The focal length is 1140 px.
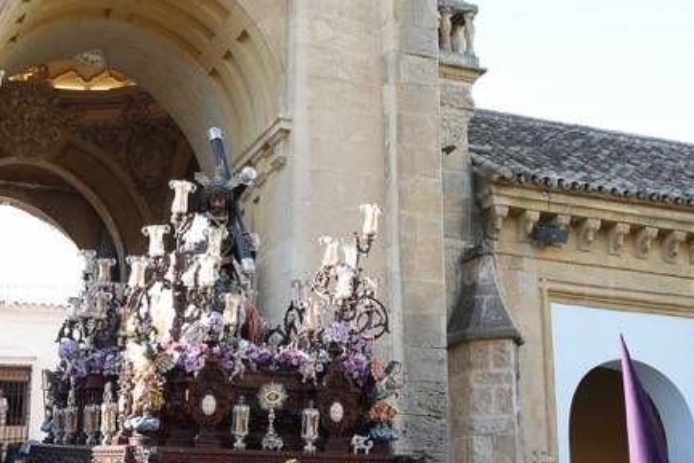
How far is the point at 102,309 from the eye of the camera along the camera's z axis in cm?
1045

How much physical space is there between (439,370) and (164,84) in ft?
17.2

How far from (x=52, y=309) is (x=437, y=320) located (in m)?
23.5

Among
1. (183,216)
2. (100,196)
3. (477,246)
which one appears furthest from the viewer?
(100,196)

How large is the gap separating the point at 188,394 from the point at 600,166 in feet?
31.2

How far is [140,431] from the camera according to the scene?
7913 mm

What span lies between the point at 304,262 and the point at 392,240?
1062mm

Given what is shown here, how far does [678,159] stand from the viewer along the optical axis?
18.5 m

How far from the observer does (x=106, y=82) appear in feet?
55.9

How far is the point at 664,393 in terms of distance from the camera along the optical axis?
15.6 m

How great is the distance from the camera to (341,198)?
11.9 metres

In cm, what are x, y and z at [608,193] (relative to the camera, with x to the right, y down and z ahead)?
(339, -49, 1485)

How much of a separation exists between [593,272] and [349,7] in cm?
515

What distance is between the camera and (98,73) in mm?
16169

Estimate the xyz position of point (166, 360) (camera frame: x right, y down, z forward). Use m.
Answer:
(-1.31, 0.94, 8.27)

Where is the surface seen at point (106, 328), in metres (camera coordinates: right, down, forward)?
(-2.20, 0.89, 10.42)

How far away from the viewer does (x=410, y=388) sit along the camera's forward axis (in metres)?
11.5

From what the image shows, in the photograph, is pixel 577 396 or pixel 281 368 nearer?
pixel 281 368

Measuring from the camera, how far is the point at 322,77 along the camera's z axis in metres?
12.2

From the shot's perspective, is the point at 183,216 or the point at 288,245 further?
the point at 288,245

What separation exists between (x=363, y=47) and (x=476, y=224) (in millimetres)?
3077

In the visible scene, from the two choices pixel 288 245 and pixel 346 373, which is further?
pixel 288 245

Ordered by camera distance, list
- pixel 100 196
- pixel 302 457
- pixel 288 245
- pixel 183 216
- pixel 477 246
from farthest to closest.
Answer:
pixel 100 196, pixel 477 246, pixel 288 245, pixel 183 216, pixel 302 457
